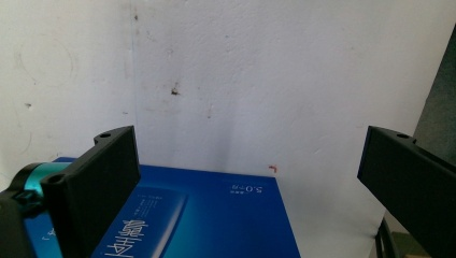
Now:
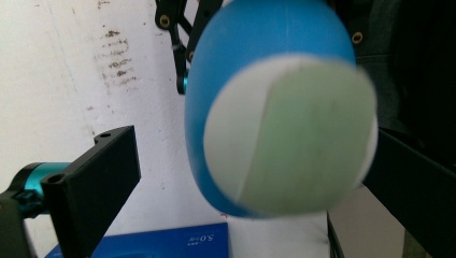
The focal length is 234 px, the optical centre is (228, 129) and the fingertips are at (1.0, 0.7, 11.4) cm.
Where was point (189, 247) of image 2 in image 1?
[233, 195]
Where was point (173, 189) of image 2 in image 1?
[221, 121]
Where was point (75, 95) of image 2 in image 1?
out of view
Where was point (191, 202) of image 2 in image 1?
[240, 143]
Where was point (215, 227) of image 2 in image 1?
[264, 180]
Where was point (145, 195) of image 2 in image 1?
[186, 121]
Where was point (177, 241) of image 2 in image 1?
[218, 186]
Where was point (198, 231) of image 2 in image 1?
[243, 180]
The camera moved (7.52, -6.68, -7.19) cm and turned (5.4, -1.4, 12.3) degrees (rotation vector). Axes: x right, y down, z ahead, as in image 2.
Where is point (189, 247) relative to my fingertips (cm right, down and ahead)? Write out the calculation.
Same point in image 1: (233, 195)
Lens distortion: small
With the camera's turn undone = (233, 195) rotated by (-5.4, 1.4, -12.3) degrees = (256, 216)
Shift in x = 256 - 189 = 67 px
Pixels from centre = 256 - 228 = 28 px
Depth = (focal length × move right - pixels from centre × move ahead) / shift = (234 × 7.52 - 28 × (-7.19)) / 67 = (1759.68 - (-201.32)) / 67 = 1961 / 67 = 29.3 cm
Right of the camera ≈ -4.8 cm
Down from the camera ≈ 15.0 cm
From the fingertips = (right, down, depth) - fingertips = (-4.8, 15.0, 29.3) - (1.0, 0.7, 11.4) = (-5.8, 14.3, 17.9) cm
Between the fingers? no
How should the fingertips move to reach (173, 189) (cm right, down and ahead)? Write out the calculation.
Same point in image 1: (221, 121)
Lens distortion: small
With the camera's turn undone = (221, 121) rotated by (-5.4, 1.4, -12.3) degrees = (227, 144)
Shift in x = 227 - 173 = 54 px
Pixels from centre = 227 - 228 = -1 px
Depth = (focal length × move right - pixels from centre × move ahead) / shift = (234 × 7.52 - (-1) × (-7.19)) / 54 = (1759.68 - 7.19) / 54 = 1752.49 / 54 = 32.5 cm
Right of the camera = (x - centre x) × depth / focal length = (173 - 228) × 32.5 / 234 = -7.6 cm
Down from the camera = (y - centre y) × depth / focal length = (189 - 129) × 32.5 / 234 = 8.3 cm
From the fingertips = (right, down, depth) - fingertips = (-7.6, 8.3, 32.5) - (1.0, 0.7, 11.4) = (-8.6, 7.6, 21.1) cm
Between the fingers? no
